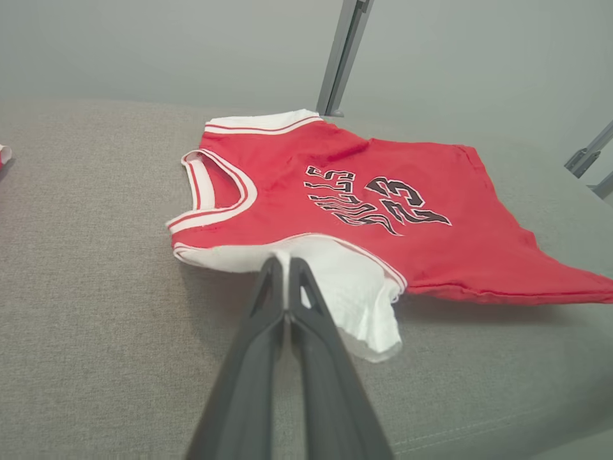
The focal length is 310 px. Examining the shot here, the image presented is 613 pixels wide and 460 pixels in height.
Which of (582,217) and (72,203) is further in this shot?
(582,217)

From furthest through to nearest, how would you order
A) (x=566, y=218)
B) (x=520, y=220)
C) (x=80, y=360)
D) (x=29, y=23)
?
(x=29, y=23)
(x=566, y=218)
(x=520, y=220)
(x=80, y=360)

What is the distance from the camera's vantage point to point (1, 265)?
9.52 inches

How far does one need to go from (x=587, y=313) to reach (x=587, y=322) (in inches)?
0.58

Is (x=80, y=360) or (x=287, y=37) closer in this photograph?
(x=80, y=360)

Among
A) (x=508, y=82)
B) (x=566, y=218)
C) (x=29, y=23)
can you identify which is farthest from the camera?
(x=508, y=82)

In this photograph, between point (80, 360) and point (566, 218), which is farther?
point (566, 218)

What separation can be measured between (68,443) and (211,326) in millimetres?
118

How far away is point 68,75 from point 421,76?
840mm

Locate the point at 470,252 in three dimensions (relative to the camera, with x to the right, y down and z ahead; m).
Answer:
(0.172, 0.024, 0.334)

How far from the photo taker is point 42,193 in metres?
0.298

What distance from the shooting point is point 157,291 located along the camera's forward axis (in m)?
0.257

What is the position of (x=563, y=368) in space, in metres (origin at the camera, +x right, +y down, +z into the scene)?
(0.262, 0.141, 0.312)

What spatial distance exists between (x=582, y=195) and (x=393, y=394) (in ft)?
1.870

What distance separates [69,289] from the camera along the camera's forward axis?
0.242m

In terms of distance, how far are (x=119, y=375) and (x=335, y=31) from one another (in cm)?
77.3

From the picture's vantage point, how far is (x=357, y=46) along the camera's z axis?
759mm

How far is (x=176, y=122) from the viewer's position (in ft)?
1.446

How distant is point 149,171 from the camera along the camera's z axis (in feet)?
1.142

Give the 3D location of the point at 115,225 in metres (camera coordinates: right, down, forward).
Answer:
(-0.182, -0.005, 0.290)

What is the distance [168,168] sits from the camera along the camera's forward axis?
35.8 cm

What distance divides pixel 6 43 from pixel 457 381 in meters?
0.946

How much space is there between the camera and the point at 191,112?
0.478 m
